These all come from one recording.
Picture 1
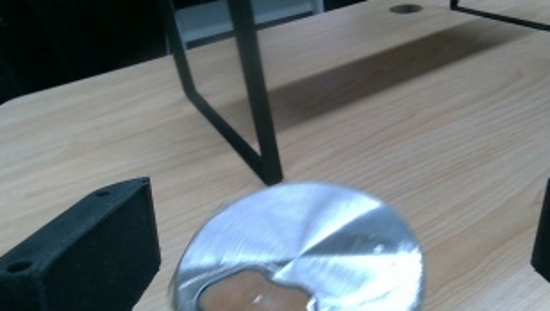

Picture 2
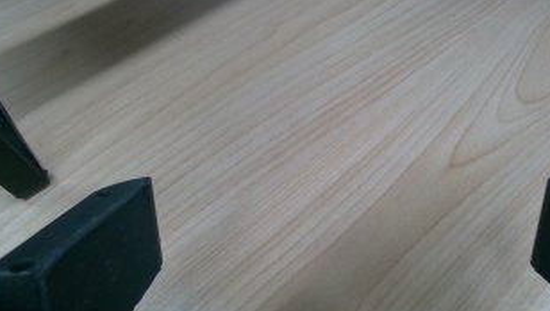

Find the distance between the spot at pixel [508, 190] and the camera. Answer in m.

0.134

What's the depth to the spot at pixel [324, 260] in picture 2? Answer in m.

0.129

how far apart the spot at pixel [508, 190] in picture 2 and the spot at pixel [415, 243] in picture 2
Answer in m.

0.042

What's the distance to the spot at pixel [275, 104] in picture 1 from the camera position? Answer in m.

0.312

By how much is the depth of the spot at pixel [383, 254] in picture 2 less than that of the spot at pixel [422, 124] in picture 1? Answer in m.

0.141

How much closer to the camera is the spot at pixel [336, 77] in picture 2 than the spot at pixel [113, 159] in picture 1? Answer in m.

0.109

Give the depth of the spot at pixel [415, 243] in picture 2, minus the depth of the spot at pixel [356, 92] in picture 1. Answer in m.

-0.188

